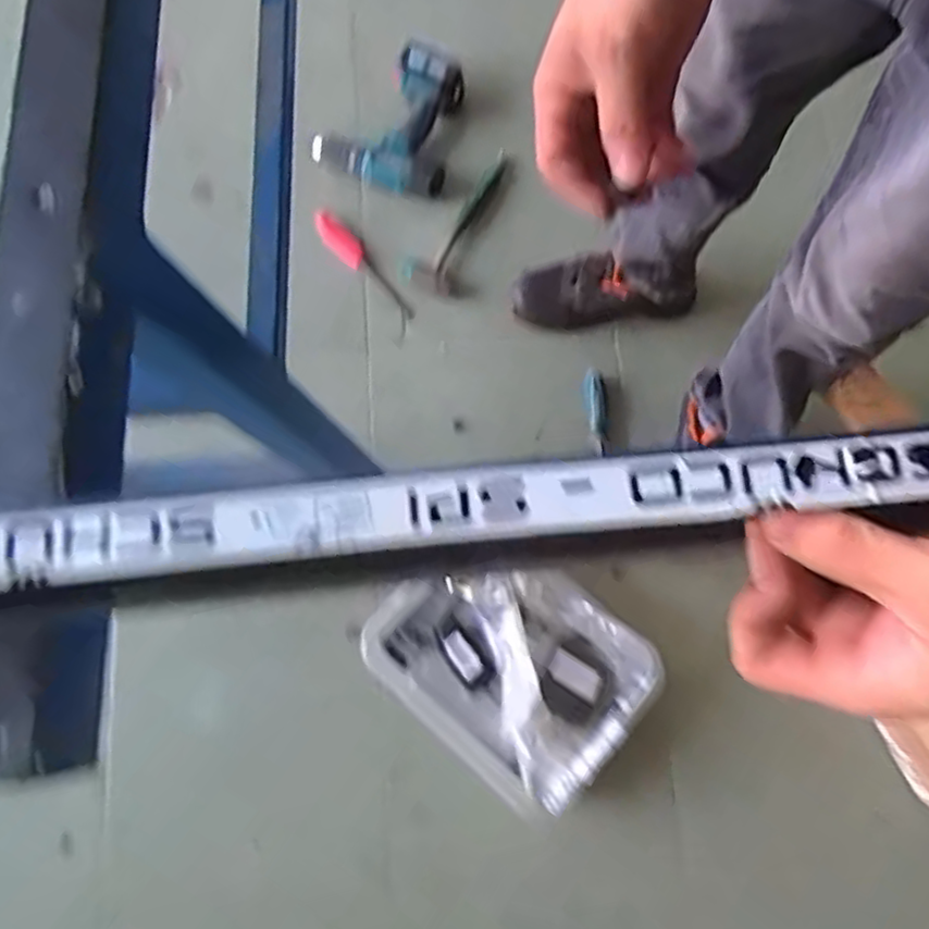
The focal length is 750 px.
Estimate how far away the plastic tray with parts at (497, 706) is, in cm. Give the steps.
Edge pixels: (391, 590), (594, 779)
Actual size parallel to the image plane ≈ 38.8 cm
Size in pixels = √((594 - 391)² + (779 - 590)²) = 277 px
Distance = focal length × actual size / size in pixels = 750 × 38.8 / 277 = 105.1 cm
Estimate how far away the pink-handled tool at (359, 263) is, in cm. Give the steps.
Edge pixels: (317, 210), (407, 323)
Actual size parallel to the image plane ≈ 23.9 cm
Size in pixels = √((407 - 317)² + (323 - 210)²) = 144 px
Distance = focal length × actual size / size in pixels = 750 × 23.9 / 144 = 124.5 cm
